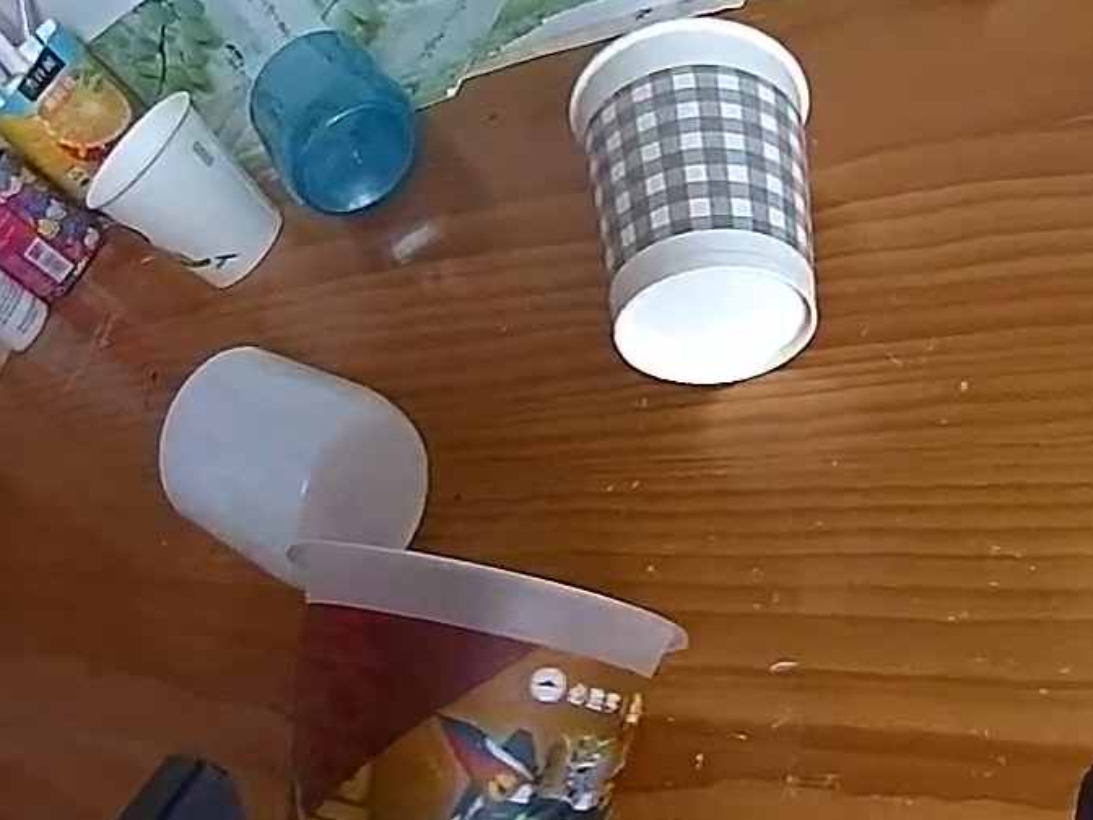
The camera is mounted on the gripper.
If the grey checked paper cup @ (690, 117) slid into the blue cup @ (337, 126), which way would the blue cup @ (337, 126) get knocked from the camera's view, left or right? Format: JSON
Answer:
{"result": "left"}
If a cloth is pulled across the picture starting from the left edge, which gets covered first: the blue cup @ (337, 126) or the grey checked paper cup @ (690, 117)? Format: JSON
Answer:
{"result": "the blue cup"}
Is the claim 'the grey checked paper cup @ (690, 117) is nearer the camera than the blue cup @ (337, 126)' false? Format: JSON
Answer:
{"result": "no"}
In a depth map coloured red for near and blue for far, would the grey checked paper cup @ (690, 117) be bluer than the blue cup @ (337, 126)? Format: JSON
Answer:
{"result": "no"}
